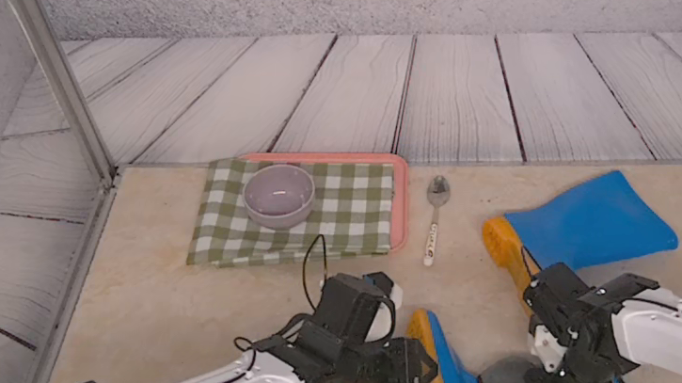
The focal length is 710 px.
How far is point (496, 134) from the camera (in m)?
1.227
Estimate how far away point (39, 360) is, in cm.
105.4
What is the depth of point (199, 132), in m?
1.216
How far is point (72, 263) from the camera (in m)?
1.164
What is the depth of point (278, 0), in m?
1.038
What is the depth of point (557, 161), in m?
1.269
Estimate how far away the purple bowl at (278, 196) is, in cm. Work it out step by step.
Endpoints: (243, 190), (314, 202)
True size ≈ 11.8 cm
Size in pixels = √((314 − 243)² + (202 − 190)²) = 72 px
Distance from the camera = focal length × true size ÷ size in pixels = 710 × 11.8 ÷ 72 = 116.4 cm
